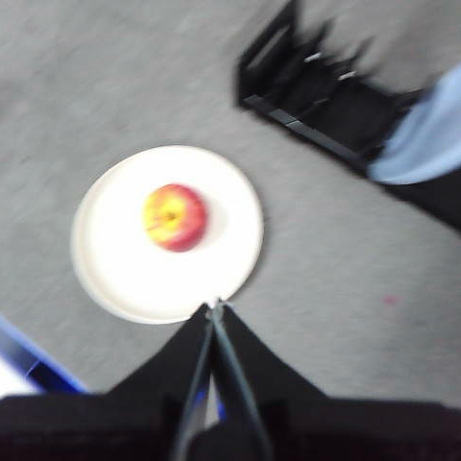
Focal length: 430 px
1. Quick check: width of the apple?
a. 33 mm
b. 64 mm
b. 64 mm
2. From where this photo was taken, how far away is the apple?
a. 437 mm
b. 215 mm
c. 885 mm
a. 437 mm
